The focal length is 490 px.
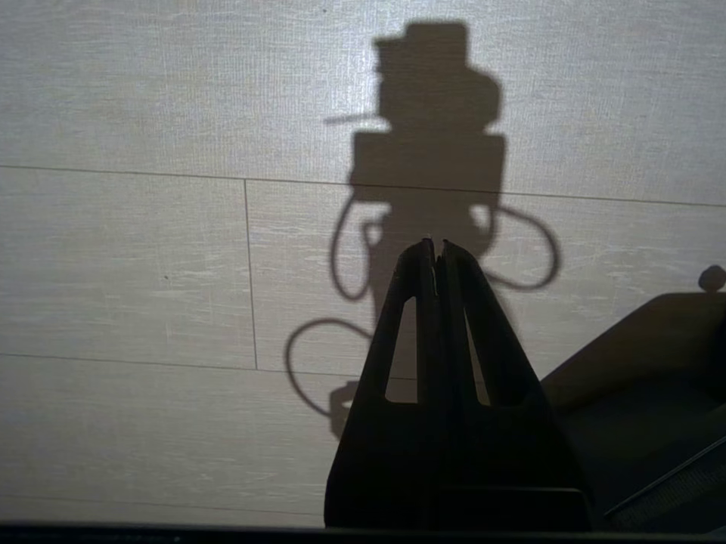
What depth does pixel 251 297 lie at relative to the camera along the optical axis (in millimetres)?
480

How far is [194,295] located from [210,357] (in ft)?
0.230

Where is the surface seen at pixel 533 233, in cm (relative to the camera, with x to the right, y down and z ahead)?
(15.5, -3.5, 43.6)

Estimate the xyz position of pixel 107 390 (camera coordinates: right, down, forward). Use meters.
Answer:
(-0.274, 0.128, 0.537)

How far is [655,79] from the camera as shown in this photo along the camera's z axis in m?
0.382

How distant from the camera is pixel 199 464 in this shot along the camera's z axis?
566mm

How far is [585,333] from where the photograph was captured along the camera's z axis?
1.534 feet

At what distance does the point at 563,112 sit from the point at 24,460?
691 mm

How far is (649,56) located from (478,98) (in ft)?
0.455

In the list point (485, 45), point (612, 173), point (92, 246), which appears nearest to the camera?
point (485, 45)

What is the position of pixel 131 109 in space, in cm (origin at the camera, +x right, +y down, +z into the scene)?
(-19.6, -13.8, 42.5)

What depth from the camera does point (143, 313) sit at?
0.497 meters

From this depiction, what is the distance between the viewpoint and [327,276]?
466mm

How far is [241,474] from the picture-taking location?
56.6 centimetres

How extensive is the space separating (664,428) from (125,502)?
59.7 cm

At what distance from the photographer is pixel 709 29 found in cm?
36.6

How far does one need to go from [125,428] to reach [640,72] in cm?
61.8

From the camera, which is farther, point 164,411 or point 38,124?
point 164,411

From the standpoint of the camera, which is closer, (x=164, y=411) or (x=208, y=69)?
(x=208, y=69)

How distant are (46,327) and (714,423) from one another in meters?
0.591

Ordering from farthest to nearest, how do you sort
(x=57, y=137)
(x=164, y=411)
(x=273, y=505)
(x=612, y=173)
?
1. (x=273, y=505)
2. (x=164, y=411)
3. (x=57, y=137)
4. (x=612, y=173)

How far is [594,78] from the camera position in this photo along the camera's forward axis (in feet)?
1.267

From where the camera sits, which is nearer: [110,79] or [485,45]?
[485,45]
